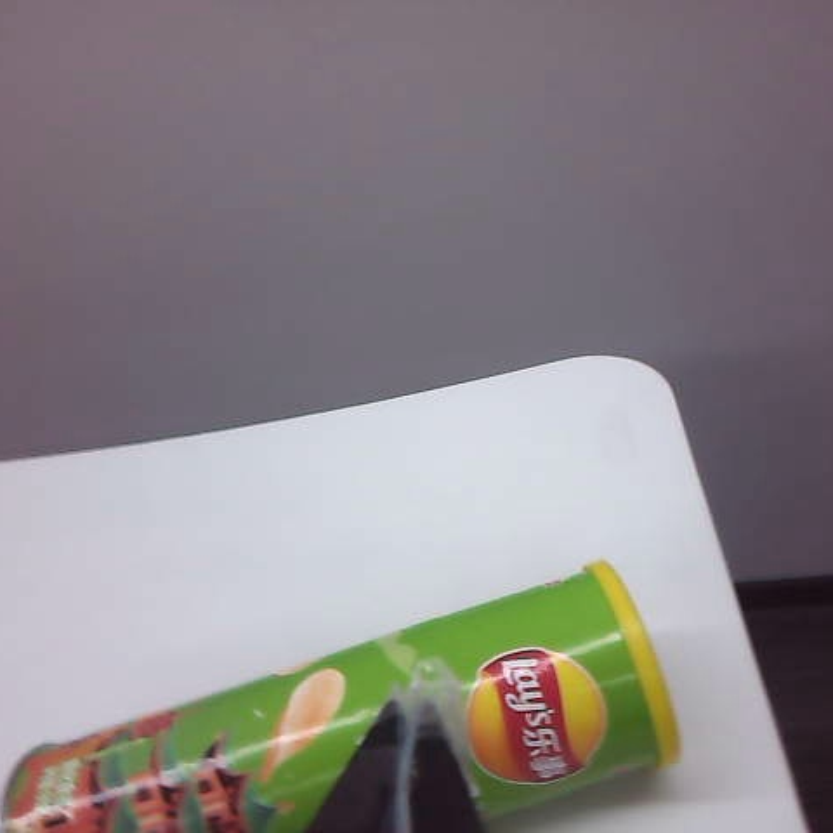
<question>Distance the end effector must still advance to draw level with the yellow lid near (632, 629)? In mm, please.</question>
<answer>119 mm</answer>
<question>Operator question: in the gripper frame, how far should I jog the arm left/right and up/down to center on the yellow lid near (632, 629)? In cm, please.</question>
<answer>5.8 cm right / 10.9 cm down</answer>
